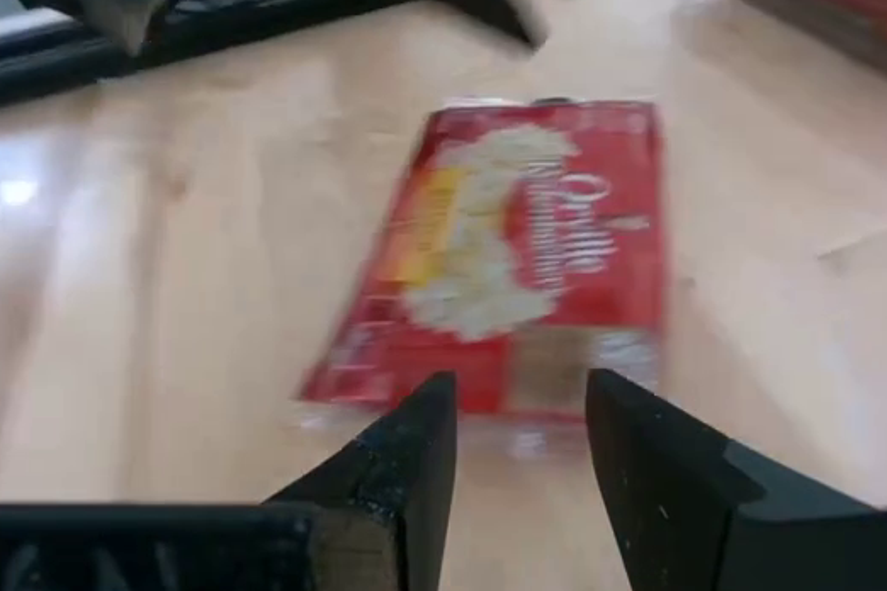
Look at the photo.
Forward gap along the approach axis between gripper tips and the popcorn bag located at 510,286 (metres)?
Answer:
Approximately 0.066m.
